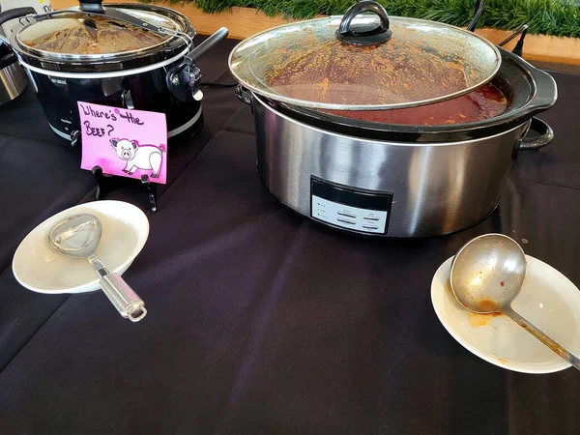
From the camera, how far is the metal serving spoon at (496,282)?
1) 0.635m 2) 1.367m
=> 1
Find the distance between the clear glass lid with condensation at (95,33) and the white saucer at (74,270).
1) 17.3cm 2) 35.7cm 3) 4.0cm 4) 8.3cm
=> 2
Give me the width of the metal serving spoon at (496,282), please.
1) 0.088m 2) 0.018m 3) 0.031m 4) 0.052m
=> 1
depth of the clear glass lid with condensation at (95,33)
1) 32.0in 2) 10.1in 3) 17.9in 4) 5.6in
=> 1
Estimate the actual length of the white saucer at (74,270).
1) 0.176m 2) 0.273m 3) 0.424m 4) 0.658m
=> 1
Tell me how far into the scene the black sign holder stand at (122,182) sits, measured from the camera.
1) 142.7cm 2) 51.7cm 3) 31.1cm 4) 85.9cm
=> 4
